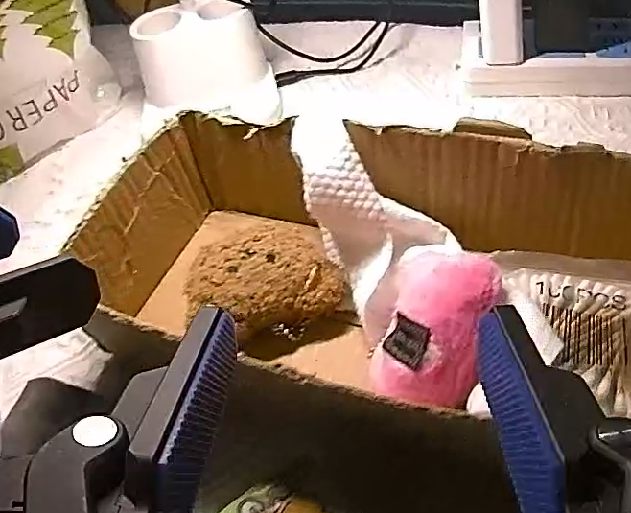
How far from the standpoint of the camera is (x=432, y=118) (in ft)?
1.241

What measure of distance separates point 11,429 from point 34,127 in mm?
244

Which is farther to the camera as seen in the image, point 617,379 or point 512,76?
point 512,76

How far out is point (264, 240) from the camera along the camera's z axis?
0.913ft

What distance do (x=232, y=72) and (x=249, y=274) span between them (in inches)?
8.09

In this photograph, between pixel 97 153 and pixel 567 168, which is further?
pixel 97 153

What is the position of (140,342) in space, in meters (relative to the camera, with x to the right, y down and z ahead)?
(-0.070, 0.036, 0.231)

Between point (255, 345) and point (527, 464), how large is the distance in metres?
0.199

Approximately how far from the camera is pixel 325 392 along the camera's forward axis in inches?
7.28

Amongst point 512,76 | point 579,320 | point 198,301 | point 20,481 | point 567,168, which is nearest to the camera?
point 20,481

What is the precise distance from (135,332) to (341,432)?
88mm

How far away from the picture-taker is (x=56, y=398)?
25.5 cm

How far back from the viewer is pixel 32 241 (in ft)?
1.186

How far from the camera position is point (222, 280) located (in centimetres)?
26.1

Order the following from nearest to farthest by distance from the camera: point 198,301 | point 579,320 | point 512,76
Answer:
point 579,320 < point 198,301 < point 512,76

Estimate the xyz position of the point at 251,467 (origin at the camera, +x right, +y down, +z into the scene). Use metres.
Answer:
(-0.027, 0.089, 0.237)

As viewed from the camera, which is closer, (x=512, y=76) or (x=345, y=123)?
(x=345, y=123)

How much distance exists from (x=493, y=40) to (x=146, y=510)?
1.177 feet

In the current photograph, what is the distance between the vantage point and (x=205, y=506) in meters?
0.229

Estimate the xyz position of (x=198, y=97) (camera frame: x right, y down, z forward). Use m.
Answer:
(-0.086, -0.114, 0.416)

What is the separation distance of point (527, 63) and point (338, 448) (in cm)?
27.5

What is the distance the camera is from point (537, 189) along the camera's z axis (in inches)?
9.80

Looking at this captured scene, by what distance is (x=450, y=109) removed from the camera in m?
0.382
